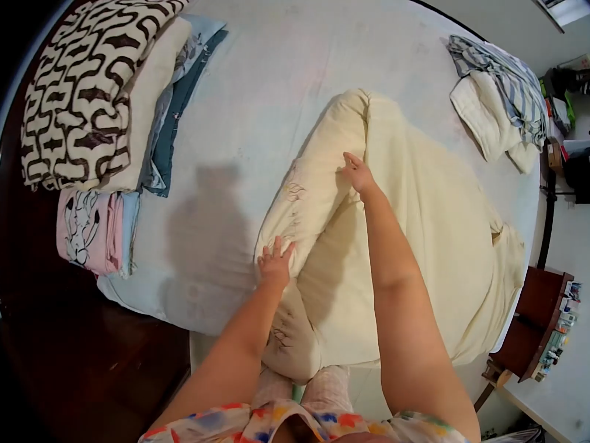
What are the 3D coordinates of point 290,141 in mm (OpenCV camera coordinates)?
(-19, -263, 719)

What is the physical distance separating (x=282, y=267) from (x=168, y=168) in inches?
21.17

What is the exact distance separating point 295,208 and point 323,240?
13.8 centimetres

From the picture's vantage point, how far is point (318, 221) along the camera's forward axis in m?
0.663

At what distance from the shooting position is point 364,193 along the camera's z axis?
0.485 m

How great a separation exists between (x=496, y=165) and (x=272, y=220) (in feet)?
3.221

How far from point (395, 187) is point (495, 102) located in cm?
62.3

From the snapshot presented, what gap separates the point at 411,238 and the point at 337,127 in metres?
0.403

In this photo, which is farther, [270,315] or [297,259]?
[297,259]

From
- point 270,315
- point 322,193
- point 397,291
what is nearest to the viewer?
point 397,291

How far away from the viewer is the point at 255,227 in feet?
2.387

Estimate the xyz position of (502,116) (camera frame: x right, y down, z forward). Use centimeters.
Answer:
(79.9, -43.7, 53.3)

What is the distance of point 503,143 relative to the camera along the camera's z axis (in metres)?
0.584

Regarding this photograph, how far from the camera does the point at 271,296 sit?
0.482 metres

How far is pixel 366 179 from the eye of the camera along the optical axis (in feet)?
1.649

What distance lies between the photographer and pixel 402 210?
620mm

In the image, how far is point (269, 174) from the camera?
720 mm

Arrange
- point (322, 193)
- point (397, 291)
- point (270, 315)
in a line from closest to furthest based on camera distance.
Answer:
point (397, 291) → point (270, 315) → point (322, 193)

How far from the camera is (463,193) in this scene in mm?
659

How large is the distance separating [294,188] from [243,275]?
1.116 ft

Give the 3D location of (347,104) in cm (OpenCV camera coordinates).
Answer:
(13.8, -33.3, 57.0)

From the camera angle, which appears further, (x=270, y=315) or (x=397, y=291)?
(x=270, y=315)

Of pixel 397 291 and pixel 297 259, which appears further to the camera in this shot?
pixel 297 259
